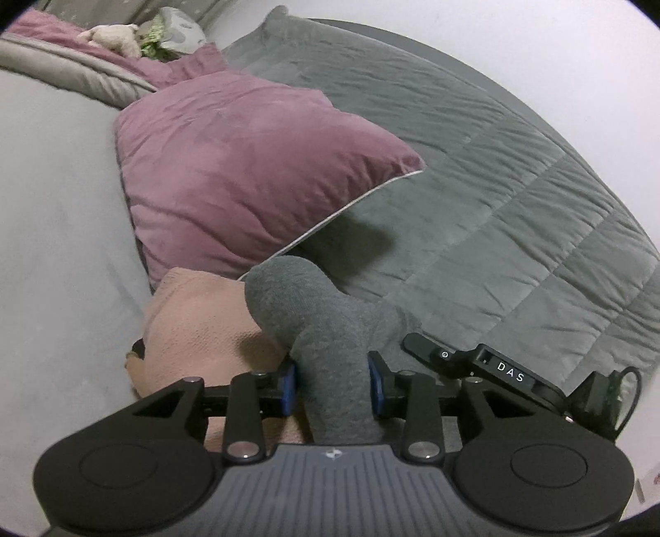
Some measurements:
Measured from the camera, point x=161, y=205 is 35.9 cm away.
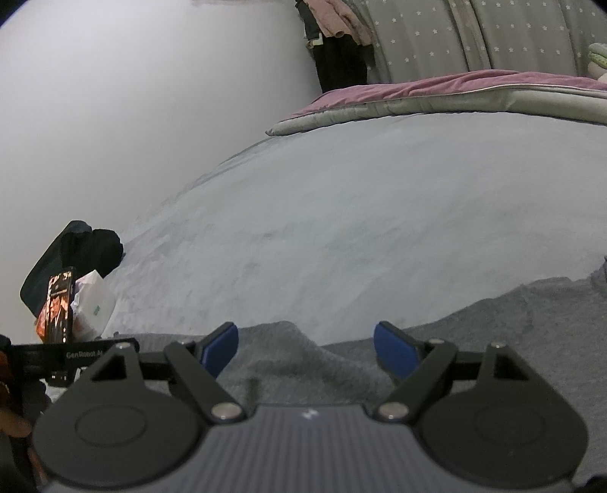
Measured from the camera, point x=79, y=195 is 107.5 cm away.
